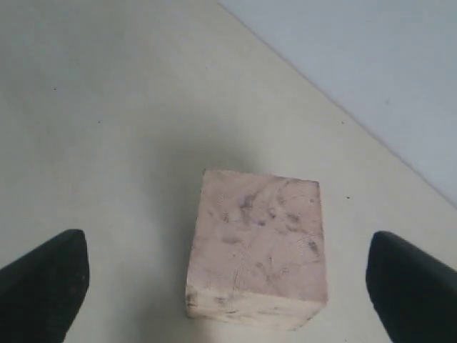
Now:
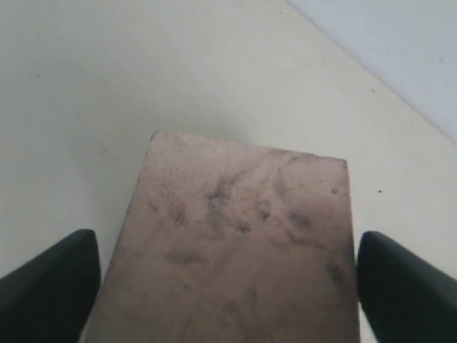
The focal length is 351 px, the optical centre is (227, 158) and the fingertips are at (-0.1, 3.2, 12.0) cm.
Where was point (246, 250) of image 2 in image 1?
[264, 235]
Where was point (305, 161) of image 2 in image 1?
[294, 184]
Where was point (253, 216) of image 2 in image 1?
[266, 217]
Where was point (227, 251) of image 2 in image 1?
[253, 236]
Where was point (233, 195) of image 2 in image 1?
[254, 205]
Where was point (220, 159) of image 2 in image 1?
[244, 184]
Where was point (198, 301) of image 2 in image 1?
[241, 262]
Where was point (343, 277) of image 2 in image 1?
[318, 248]
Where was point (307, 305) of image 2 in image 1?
[298, 262]
